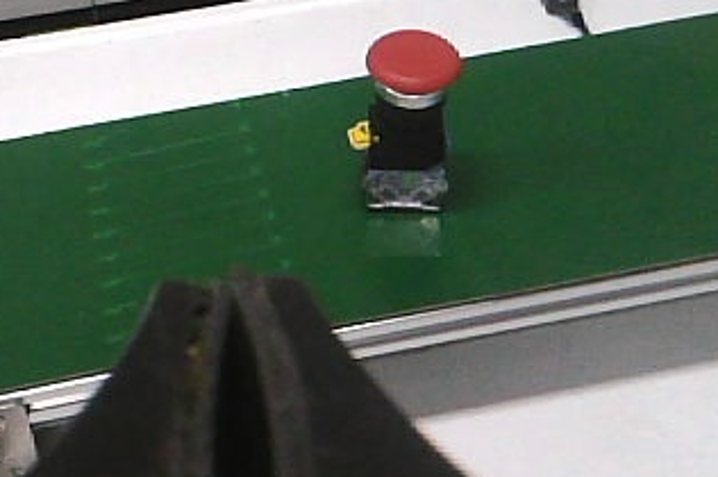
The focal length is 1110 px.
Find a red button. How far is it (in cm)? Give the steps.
Position in the image: (414, 62)
Endpoints: (366, 62), (462, 62)
Apparent size = 462 - 366 = 96 px
Real size ≈ 3.8 cm
Depth = focal length × real size / apparent size = 1110 × 3.8 / 96 = 43.9 cm
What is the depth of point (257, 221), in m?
0.487
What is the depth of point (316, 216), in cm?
48.5
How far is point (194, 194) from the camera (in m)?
0.503
